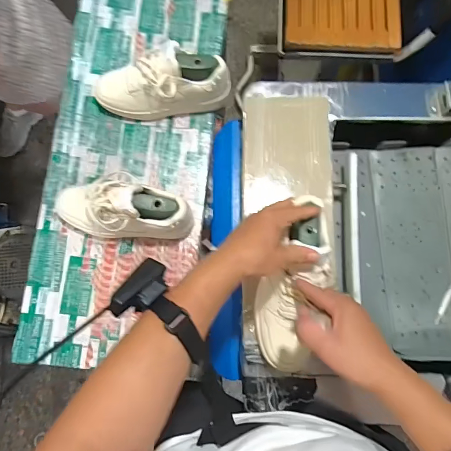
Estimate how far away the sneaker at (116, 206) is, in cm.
68.0
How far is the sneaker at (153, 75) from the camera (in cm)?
70.7
